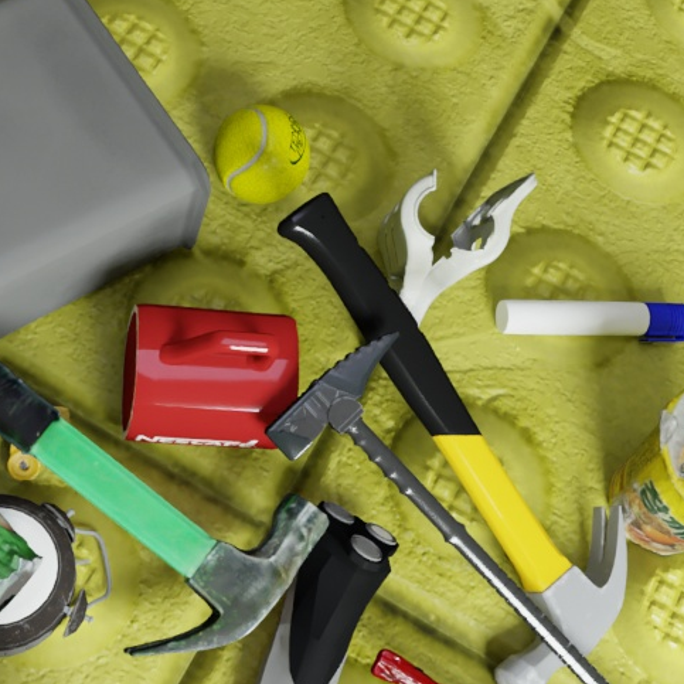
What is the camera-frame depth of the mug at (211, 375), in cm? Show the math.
Edges: (123, 373), (299, 373)
True size across the line of sight ≈ 10.5 cm
Size in pixels = 299 - 123 = 176 px
Focal length ≈ 1300 px
Distance = focal length × true size / size in pixels = 1300 × 10.5 / 176 = 77.6 cm
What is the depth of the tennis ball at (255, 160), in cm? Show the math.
Edges: (262, 104), (262, 204)
True size across the line of sight ≈ 6.8 cm
Size in pixels = 204 - 104 = 100 px
Distance = focal length × true size / size in pixels = 1300 × 6.8 / 100 = 88.4 cm
